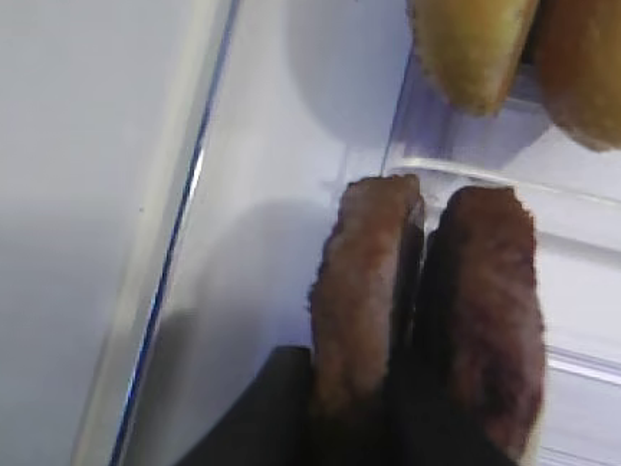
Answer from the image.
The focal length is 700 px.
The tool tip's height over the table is 89 mm.
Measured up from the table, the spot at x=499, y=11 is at 87 mm.
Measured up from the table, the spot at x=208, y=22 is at 0 mm.
